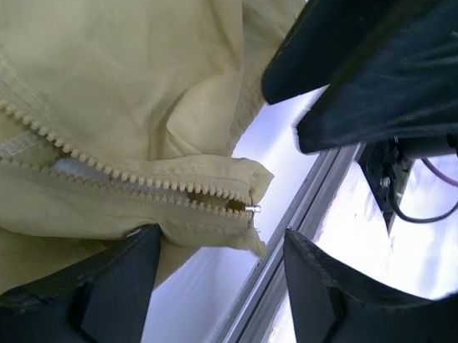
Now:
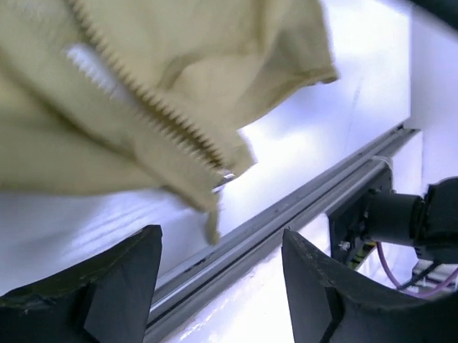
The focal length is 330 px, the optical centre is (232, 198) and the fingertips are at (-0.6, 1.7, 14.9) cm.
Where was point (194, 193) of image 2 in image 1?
[232, 243]
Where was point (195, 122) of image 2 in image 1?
[204, 182]
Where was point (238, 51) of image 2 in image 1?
[211, 68]
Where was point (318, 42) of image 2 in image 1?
out of view
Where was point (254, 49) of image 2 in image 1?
[227, 62]
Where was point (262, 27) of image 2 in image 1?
[224, 28]
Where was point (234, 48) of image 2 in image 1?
[205, 65]
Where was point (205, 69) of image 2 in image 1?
[187, 110]
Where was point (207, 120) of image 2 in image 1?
[215, 177]
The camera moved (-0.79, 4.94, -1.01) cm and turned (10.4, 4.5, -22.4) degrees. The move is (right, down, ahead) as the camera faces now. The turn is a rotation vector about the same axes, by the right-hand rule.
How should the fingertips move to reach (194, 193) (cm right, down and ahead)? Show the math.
Match in image 1: (232, 243)
Lens distortion: small
Corrected for the turn = (232, 243) rotated by (-10.4, -4.5, 22.4) degrees = (176, 296)
Shift in y = 296 - 193 = 103 px
Pixels from centre = 296 - 198 = 98 px
Depth = (focal length × move down - pixels from centre × move ahead) / shift = (330 × 4.94 - 98 × (-1.01)) / 103 = (1630.2 - (-98.98)) / 103 = 1729.18 / 103 = 16.8 cm
Right of the camera = (x - centre x) × depth / focal length = (194 - 232) × 16.8 / 330 = -1.9 cm
Down from the camera = (y - centre y) × depth / focal length = (193 - 198) × 16.8 / 330 = -0.3 cm
Offset = (right, down, depth) - fingertips = (-1.9, -0.3, 16.8) - (-0.6, 1.7, 14.9) = (-1.3, -2.0, 1.9) cm
Would the fingertips close on that exact spot? no
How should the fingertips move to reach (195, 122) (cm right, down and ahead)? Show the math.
Match in image 1: (204, 182)
Lens distortion: small
Corrected for the turn = (204, 182) rotated by (-10.4, -4.5, 22.4) degrees = (175, 226)
Shift in y = 226 - 122 = 104 px
Pixels from centre = 226 - 198 = 28 px
Depth = (focal length × move down - pixels from centre × move ahead) / shift = (330 × 4.94 - 28 × (-1.01)) / 104 = (1630.2 - (-28.28)) / 104 = 1658.48 / 104 = 15.9 cm
Right of the camera = (x - centre x) × depth / focal length = (195 - 232) × 15.9 / 330 = -1.8 cm
Down from the camera = (y - centre y) × depth / focal length = (122 - 198) × 15.9 / 330 = -3.7 cm
Offset = (right, down, depth) - fingertips = (-1.8, -3.7, 15.9) - (-0.6, 1.7, 14.9) = (-1.2, -5.4, 1.0) cm
Would the fingertips close on that exact spot? no
